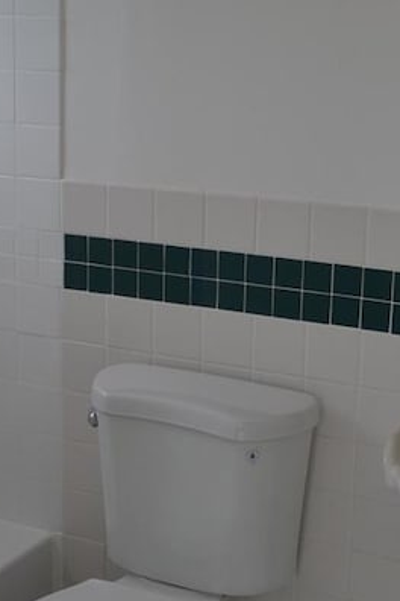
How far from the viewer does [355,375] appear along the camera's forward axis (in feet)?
8.47

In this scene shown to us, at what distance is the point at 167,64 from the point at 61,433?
87 cm

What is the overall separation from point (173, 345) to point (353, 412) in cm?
41

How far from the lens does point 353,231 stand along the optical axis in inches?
99.4

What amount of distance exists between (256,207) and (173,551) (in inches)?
28.1

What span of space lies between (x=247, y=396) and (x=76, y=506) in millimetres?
590

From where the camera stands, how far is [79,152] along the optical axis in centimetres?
277

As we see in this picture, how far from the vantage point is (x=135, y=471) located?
8.70ft

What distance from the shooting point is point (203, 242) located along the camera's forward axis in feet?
8.78

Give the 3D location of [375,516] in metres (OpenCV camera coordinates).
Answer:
(0.35, 0.43, 2.62)

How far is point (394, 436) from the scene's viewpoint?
233 centimetres

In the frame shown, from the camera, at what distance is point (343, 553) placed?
8.77ft

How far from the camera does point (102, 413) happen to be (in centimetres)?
265

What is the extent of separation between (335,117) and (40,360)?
2.91ft

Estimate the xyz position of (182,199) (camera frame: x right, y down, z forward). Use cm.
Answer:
(-4, -21, 268)

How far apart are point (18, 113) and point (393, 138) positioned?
2.74 feet

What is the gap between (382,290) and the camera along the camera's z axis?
99.0 inches

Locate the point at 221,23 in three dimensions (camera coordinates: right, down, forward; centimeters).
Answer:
(4, -55, 258)
